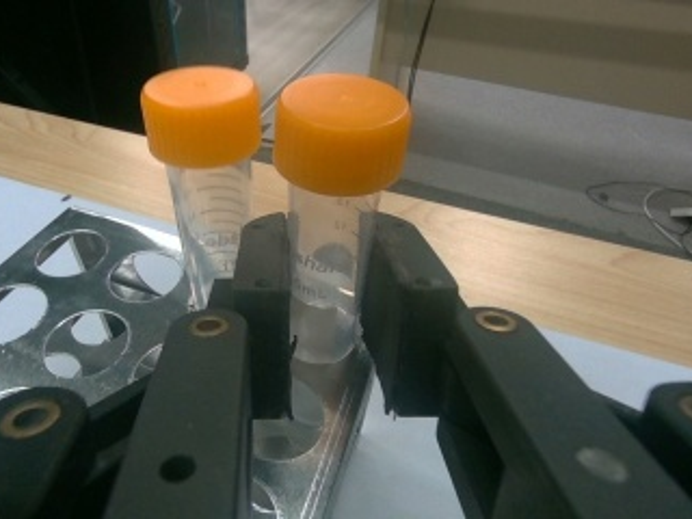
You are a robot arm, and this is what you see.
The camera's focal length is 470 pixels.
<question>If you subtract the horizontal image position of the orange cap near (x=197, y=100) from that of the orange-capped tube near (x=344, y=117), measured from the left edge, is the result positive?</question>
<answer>yes</answer>
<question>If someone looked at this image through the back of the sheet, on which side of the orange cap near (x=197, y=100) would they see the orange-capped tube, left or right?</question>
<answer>left</answer>
